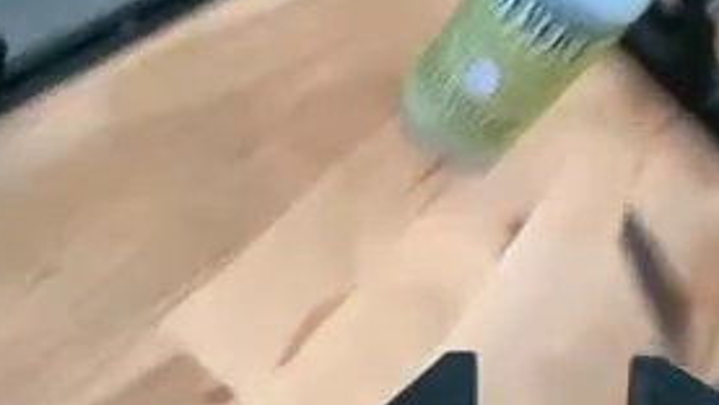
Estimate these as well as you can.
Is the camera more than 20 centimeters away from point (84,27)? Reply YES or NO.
YES
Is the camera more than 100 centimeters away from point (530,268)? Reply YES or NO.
NO
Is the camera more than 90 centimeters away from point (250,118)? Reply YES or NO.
NO
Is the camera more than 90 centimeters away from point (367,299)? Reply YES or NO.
NO
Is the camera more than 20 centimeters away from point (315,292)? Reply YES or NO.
YES
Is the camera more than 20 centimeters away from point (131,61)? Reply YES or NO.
YES
